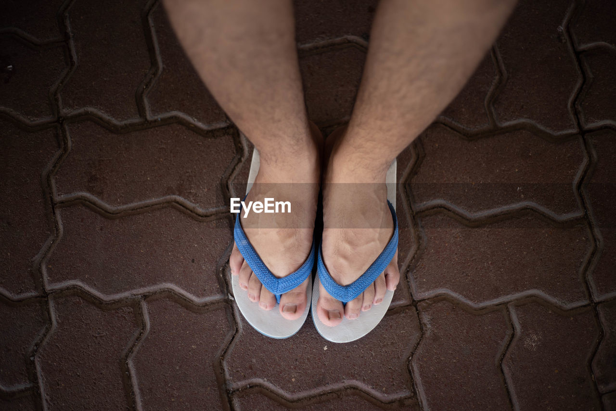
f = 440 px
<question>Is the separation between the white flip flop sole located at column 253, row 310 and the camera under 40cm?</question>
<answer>No.</answer>
